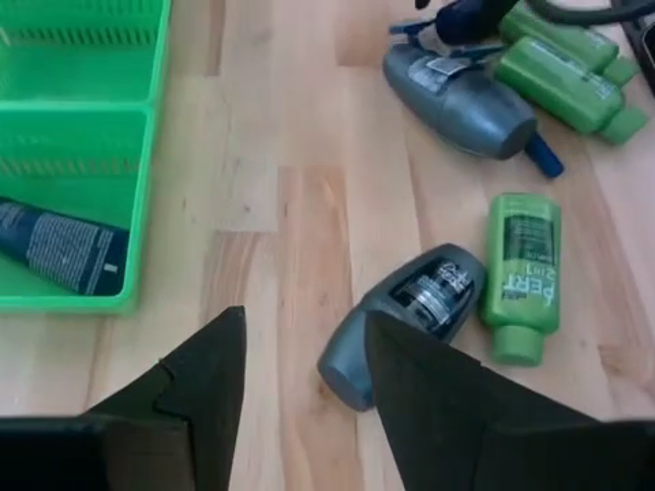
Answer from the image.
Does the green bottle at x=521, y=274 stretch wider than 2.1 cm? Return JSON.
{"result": true}

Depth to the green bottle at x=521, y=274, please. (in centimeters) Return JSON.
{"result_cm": 23.5}

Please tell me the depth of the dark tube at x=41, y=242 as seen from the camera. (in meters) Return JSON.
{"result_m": 0.234}

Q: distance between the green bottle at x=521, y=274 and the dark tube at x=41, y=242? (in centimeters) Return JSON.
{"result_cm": 25.6}

